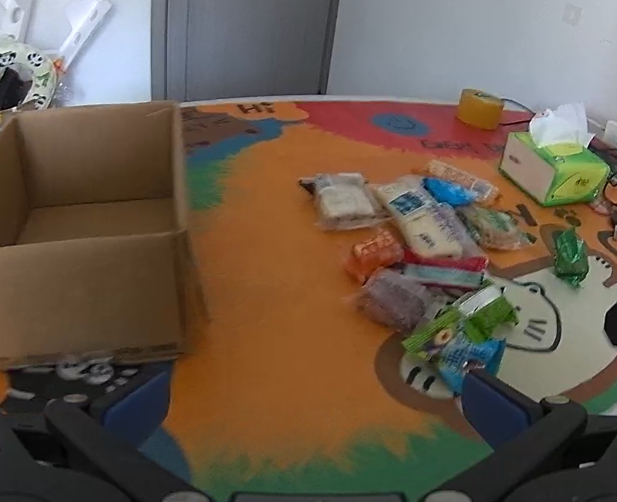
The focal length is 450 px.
How far is the spot at pixel 602,301 from where the picture was taken?
A. 71.5 cm B. 272.4 cm C. 139.6 cm D. 36.6 cm
D
How far is the spot at pixel 158,67 from where the picture was taken?
A. 286.1 cm B. 179.8 cm C. 455.0 cm
B
How far is the spot at pixel 283,307 from where the picture was taken?
A. 32.1 cm B. 16.1 cm C. 8.1 cm
A
How far is the spot at pixel 585,41 from where the picture was taken?
A. 81.9 cm B. 140.3 cm C. 47.8 cm
A
